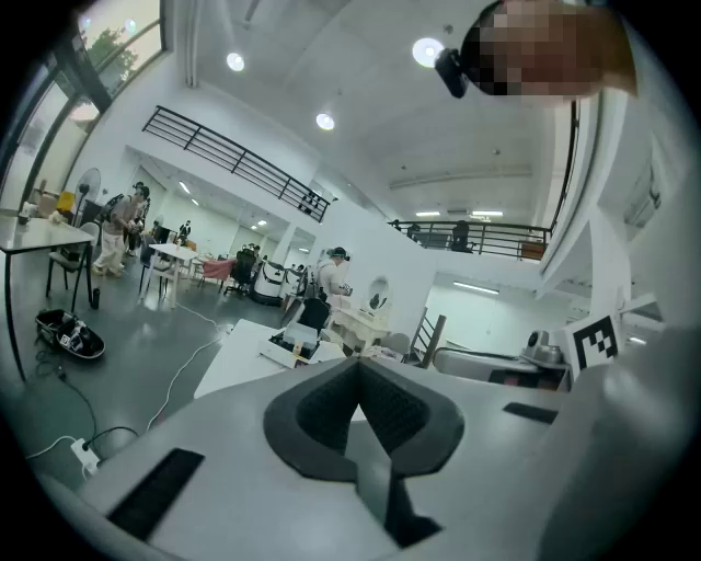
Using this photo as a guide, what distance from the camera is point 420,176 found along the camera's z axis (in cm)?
489.9

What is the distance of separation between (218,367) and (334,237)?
396.7cm

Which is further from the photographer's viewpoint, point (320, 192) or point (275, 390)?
point (320, 192)

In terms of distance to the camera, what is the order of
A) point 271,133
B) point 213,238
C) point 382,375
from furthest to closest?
point 213,238, point 271,133, point 382,375

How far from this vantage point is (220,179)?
2.987 metres

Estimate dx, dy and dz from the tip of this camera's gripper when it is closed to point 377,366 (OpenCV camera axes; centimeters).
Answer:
(0.6, -0.1, -1.8)

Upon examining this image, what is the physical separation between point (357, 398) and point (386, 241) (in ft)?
10.237

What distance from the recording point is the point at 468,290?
3766 mm

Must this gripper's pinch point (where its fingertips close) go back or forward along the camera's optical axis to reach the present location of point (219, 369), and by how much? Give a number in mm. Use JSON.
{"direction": "forward", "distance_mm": 326}

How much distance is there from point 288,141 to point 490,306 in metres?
6.941

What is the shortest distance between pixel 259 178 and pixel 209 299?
323.1 cm

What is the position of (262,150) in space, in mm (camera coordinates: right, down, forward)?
(-2428, -3393, 3399)

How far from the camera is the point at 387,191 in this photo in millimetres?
6113

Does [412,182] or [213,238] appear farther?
[412,182]

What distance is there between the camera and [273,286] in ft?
12.347

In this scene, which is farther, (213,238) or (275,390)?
(213,238)

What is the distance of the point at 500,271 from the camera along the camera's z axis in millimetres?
2974

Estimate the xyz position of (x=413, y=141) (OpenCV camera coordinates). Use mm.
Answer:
(1642, -3774, 3647)

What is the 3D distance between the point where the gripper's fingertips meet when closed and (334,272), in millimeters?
1850

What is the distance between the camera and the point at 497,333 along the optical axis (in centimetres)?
312.5

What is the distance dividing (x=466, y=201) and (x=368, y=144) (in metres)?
3.911

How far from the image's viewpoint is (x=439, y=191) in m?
5.068

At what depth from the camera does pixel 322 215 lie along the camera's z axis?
5092mm

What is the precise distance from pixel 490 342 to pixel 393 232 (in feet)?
11.592

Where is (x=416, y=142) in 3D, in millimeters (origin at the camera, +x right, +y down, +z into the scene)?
(1737, -3753, 3651)

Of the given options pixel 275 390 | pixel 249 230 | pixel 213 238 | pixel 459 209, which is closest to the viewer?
pixel 275 390

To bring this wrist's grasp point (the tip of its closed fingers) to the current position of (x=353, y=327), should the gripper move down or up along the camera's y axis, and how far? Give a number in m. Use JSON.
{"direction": "down", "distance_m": 0.712}
